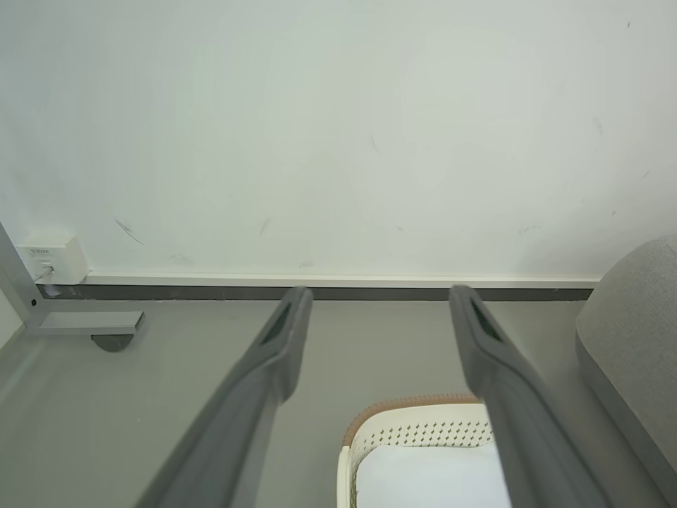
> Depth-wise, the point at 91,372 or the point at 29,468: which comes first?
1: the point at 91,372
2: the point at 29,468
2: the point at 29,468
> Report the depth value at the point at 130,379.
1: 33.9cm
2: 63.9cm
2: 63.9cm
> Report the depth value at the point at 175,40.
1: 54.7cm
2: 16.8cm
3: 98.7cm
4: 30.4cm
1: 54.7cm
> I'd like the distance from the camera to the point at 513,439.
1: 25.3cm
2: 12.6cm
3: 6.2cm
3: 6.2cm
> Is the point at 123,172 less than 40cm out from the lens?
1: Yes
2: No
2: No
> Looking at this photo, what's the depth of the point at 104,86?
1: 58.0cm
2: 35.0cm
3: 21.1cm
1: 58.0cm
> What is the true 3D distance from the point at 104,86 to the point at 175,40?
1: 6.6cm
2: 14.3cm
2: 14.3cm
